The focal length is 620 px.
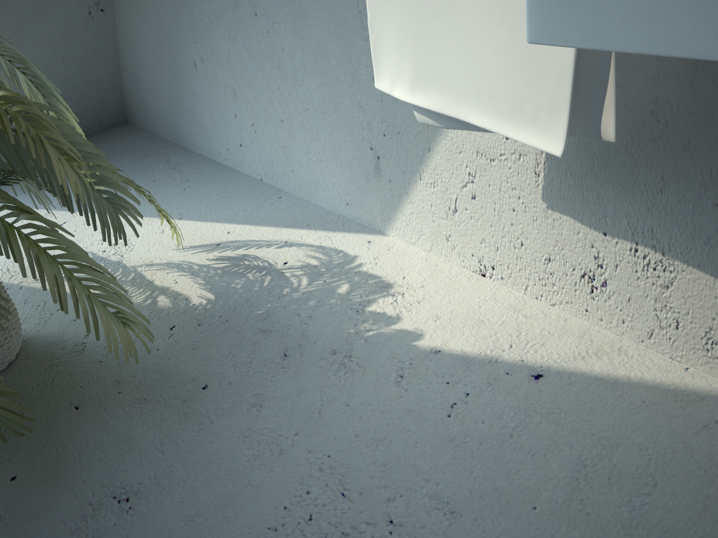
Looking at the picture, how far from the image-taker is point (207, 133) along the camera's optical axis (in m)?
2.35

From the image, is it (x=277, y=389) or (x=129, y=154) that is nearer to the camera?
(x=277, y=389)

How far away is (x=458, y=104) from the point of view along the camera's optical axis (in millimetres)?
988

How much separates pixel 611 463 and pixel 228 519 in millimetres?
630

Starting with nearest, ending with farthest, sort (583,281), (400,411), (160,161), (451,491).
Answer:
1. (451,491)
2. (400,411)
3. (583,281)
4. (160,161)

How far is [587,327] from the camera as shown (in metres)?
1.27

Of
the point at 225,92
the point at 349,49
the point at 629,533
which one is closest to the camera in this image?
the point at 629,533

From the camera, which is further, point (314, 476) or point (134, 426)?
point (134, 426)

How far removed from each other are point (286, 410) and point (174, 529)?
291 mm

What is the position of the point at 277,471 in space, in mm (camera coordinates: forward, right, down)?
(1096, -144, 357)

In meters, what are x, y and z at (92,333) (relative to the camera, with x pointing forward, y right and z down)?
(1.56, -0.67, 0.16)

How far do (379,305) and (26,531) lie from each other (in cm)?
82

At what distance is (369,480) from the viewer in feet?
3.43

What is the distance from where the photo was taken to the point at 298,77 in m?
1.69

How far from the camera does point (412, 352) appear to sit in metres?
1.30

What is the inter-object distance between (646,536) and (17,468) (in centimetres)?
112

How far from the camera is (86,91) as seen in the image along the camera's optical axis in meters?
2.72

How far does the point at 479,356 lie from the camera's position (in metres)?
1.25

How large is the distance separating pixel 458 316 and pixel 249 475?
1.83ft

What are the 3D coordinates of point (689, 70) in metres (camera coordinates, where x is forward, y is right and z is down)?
(0.89, 0.47, -0.29)

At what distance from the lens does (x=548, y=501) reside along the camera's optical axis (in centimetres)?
96

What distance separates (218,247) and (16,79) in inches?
26.2

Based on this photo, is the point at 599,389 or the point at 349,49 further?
the point at 349,49
